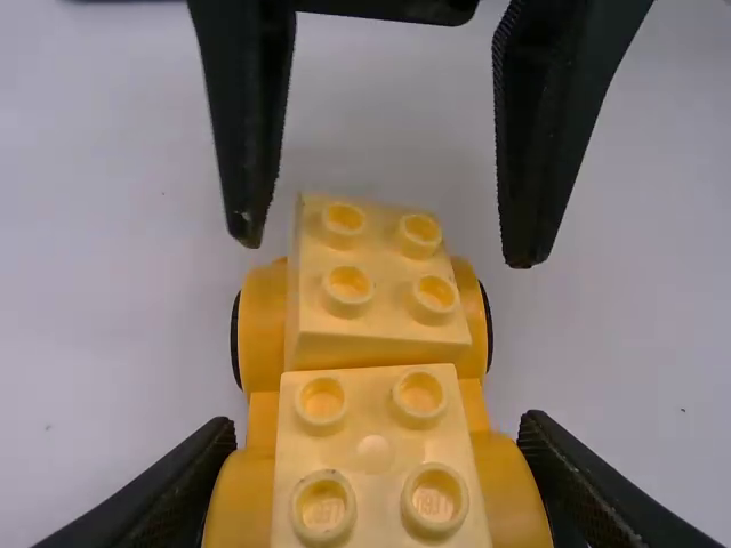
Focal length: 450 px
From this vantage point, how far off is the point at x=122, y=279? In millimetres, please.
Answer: 145
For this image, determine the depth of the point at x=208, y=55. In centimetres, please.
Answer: 7.4
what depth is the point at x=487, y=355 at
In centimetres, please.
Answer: 10.2
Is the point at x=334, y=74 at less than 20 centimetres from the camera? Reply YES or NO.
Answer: NO
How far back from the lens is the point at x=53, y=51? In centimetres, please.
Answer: 25.9
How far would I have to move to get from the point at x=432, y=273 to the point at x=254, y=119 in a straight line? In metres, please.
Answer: 0.045
